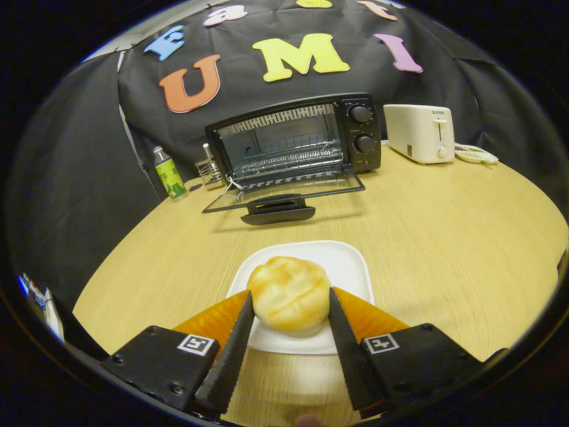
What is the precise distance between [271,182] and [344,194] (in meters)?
0.155

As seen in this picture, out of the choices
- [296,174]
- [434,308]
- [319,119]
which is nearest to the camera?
[434,308]

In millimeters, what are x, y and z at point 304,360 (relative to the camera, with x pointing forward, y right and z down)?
(106, 14, 128)

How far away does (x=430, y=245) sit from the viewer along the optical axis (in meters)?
0.168

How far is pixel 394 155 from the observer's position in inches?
17.64

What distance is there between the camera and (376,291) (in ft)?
0.482

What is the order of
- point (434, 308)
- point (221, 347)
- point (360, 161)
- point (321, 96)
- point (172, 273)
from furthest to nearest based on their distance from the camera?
point (360, 161) → point (321, 96) → point (172, 273) → point (434, 308) → point (221, 347)

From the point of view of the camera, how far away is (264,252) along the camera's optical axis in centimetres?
23.2

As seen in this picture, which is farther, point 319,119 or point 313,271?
point 319,119

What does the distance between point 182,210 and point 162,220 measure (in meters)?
0.068

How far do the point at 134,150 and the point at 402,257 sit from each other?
1128 mm

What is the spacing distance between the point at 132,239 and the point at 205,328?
1.668ft

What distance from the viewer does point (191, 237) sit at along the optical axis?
0.326 metres

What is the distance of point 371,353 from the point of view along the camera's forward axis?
0.051m

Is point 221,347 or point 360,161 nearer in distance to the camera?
point 221,347

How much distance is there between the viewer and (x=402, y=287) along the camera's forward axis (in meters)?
0.140

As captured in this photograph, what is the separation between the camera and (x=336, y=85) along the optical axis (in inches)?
21.57

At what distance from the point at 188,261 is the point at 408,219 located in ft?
1.059

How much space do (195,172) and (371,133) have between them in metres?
0.731

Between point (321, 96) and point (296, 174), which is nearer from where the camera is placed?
point (321, 96)

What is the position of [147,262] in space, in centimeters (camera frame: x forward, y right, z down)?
(29.0, -26.2, 10.2)

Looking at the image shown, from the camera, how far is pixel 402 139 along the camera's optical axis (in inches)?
15.08

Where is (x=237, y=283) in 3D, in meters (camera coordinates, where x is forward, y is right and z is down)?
(0.191, -0.050, 0.085)
